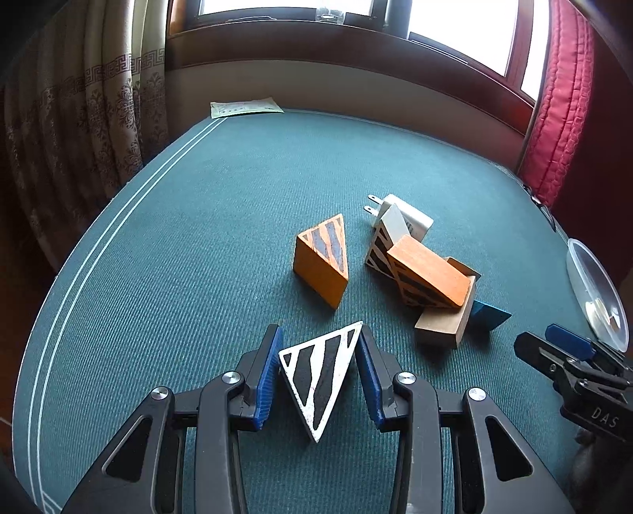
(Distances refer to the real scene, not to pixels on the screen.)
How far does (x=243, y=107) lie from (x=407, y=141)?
33.7 centimetres

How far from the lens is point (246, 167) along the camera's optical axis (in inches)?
9.78

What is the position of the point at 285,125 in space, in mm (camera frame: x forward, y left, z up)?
(357, 53, 238)

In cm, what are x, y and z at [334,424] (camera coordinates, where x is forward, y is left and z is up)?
(10.2, -0.9, -7.8)

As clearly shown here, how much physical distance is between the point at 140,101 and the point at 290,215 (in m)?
0.61

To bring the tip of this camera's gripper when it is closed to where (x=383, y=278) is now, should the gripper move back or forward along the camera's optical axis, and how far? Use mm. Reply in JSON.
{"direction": "forward", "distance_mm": 38}

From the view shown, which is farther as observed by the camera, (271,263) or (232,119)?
(232,119)

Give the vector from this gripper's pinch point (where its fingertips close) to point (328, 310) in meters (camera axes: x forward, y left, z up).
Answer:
(0.016, -0.007, 0.009)

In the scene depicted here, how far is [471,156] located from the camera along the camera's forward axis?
1.494 feet

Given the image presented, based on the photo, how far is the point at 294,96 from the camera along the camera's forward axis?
479 millimetres

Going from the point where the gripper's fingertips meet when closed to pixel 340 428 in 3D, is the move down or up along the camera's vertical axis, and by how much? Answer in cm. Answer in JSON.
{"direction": "down", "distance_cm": 4.5}

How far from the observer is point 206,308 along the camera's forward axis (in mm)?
134

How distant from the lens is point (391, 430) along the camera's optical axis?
65 millimetres

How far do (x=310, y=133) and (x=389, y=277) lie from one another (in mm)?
289

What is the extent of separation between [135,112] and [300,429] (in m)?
0.71

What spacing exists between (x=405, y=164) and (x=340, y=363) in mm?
318

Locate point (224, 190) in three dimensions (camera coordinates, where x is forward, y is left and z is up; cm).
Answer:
(21.4, 8.9, 7.4)

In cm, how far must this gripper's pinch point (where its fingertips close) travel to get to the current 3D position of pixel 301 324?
1.2

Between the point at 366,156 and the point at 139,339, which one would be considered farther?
the point at 366,156

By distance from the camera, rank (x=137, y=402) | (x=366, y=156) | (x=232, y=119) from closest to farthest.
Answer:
(x=137, y=402) → (x=366, y=156) → (x=232, y=119)

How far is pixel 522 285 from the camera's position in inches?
7.42

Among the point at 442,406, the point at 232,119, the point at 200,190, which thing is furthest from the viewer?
the point at 232,119

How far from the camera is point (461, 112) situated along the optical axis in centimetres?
46.2

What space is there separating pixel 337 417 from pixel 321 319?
0.06 m

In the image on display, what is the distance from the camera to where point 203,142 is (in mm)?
290

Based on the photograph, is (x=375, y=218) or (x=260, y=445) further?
(x=375, y=218)

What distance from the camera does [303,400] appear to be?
3.25 inches
